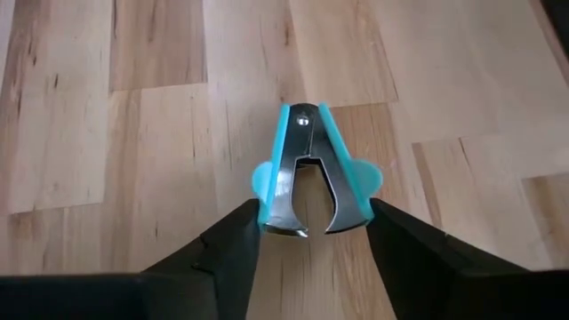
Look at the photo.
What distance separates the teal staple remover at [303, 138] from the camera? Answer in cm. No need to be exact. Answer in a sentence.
In this image, the depth of the teal staple remover at [303, 138] is roughly 11 centimetres.
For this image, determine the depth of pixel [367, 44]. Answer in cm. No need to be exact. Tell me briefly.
The image puts pixel [367, 44] at a depth of 15 centimetres.
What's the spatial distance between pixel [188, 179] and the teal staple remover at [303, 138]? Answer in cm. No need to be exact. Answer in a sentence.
The segment joining pixel [188, 179] and the teal staple remover at [303, 138] has a length of 5 centimetres.
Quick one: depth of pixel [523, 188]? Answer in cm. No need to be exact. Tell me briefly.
The camera is separated from pixel [523, 188] by 13 centimetres.
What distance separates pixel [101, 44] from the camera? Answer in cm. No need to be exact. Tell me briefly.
The z-distance from the camera to pixel [101, 44] is 14 centimetres.
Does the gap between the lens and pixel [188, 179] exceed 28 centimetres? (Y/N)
N
